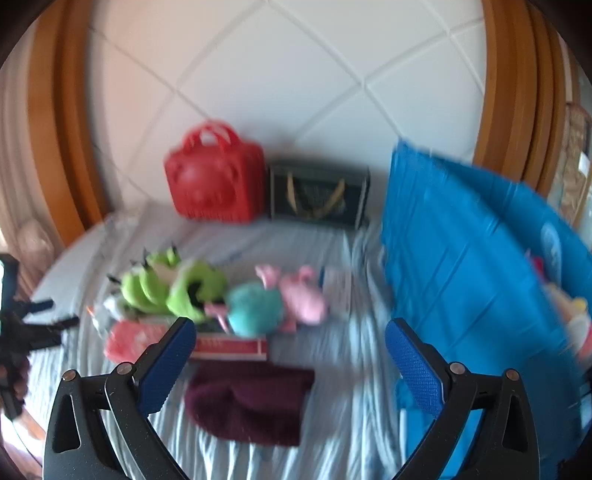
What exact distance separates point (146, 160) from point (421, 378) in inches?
37.16

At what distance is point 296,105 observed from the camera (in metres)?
0.608

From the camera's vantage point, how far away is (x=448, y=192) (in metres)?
0.209

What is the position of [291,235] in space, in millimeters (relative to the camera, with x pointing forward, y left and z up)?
(635, 12, 13)

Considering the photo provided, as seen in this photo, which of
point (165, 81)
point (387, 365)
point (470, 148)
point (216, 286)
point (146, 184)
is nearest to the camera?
point (387, 365)

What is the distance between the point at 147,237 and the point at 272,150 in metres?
0.478

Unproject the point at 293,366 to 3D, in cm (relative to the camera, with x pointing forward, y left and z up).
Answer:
(33.3, 0.3, -20.3)

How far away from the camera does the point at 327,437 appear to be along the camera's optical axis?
232 mm

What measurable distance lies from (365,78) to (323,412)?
2.634ft

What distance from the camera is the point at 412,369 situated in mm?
78

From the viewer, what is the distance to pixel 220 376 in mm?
287

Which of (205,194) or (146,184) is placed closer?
(205,194)

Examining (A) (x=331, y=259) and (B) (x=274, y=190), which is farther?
(B) (x=274, y=190)

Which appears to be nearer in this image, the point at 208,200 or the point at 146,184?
the point at 208,200

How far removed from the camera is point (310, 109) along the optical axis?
2.011ft

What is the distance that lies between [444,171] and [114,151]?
1.034 m

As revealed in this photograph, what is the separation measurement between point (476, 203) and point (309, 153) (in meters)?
0.595

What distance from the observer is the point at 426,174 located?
0.271 metres

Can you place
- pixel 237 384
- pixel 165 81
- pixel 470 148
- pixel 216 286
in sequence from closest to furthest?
1. pixel 237 384
2. pixel 216 286
3. pixel 165 81
4. pixel 470 148

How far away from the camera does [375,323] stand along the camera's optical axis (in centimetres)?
38.0

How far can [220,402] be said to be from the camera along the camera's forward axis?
0.834 feet

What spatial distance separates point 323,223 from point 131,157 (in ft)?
2.497

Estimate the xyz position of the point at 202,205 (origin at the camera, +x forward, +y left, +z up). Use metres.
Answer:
(0.611, 0.263, 0.100)
